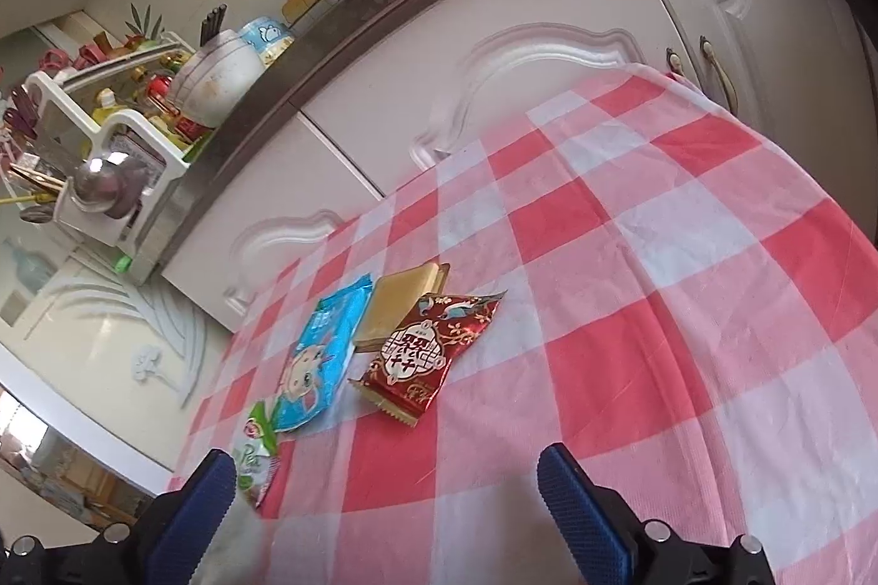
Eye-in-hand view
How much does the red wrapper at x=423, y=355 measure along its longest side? Approximately 7.1 centimeters.
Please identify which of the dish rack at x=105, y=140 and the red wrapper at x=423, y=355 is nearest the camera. The red wrapper is in front.
